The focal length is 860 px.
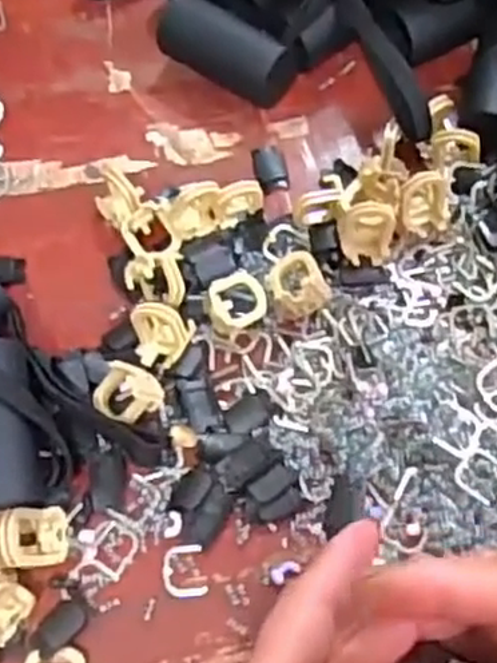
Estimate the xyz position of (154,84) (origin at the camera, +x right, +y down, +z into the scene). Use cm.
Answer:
(-4.5, -11.9, 42.2)

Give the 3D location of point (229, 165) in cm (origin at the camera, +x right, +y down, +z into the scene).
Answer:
(-0.9, -7.7, 40.2)

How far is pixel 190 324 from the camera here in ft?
1.188

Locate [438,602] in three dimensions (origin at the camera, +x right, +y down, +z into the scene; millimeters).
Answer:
(45, 64, 200)

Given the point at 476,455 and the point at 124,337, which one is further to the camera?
the point at 124,337

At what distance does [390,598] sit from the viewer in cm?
20.2

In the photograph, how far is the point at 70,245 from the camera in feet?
1.271

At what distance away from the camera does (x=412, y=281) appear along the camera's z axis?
1.196ft

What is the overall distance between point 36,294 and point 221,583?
0.148 meters

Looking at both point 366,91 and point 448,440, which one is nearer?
point 448,440

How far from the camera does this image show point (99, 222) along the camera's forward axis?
0.393 meters

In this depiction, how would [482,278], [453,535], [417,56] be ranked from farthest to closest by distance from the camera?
1. [417,56]
2. [482,278]
3. [453,535]

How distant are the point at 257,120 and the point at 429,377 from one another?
0.155m

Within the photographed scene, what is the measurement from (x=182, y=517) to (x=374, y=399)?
88 mm

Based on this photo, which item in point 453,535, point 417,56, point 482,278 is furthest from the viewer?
point 417,56

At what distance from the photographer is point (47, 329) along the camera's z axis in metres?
0.372

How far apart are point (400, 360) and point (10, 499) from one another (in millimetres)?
158

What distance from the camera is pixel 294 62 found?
39.8 centimetres

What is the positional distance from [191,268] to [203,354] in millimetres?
37

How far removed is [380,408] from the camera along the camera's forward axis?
33.4 centimetres

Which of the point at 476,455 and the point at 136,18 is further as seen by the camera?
the point at 136,18

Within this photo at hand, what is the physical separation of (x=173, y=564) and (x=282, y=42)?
9.12 inches

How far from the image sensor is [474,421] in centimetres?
32.9
